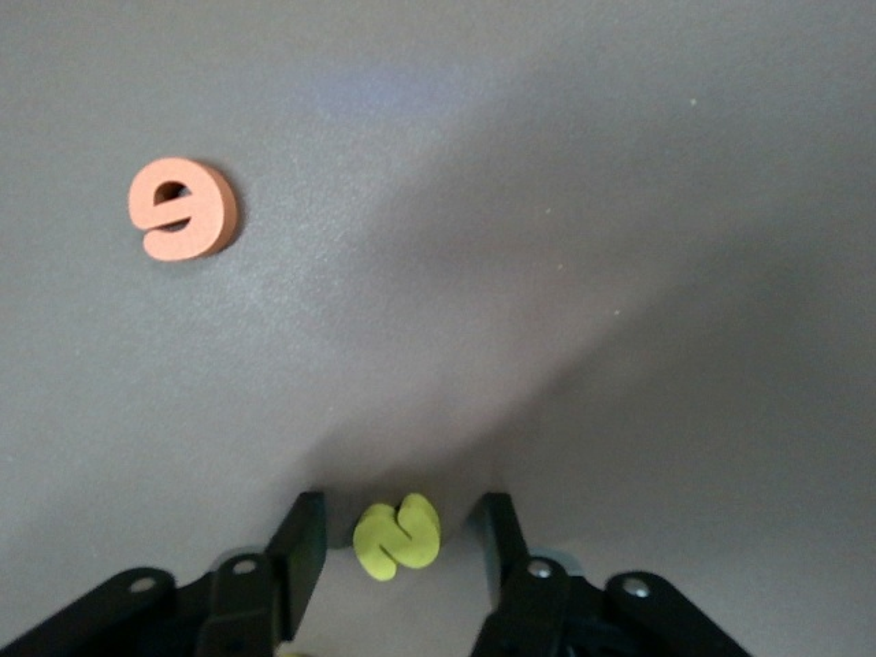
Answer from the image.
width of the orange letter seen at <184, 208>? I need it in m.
0.028
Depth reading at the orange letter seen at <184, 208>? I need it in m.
0.136
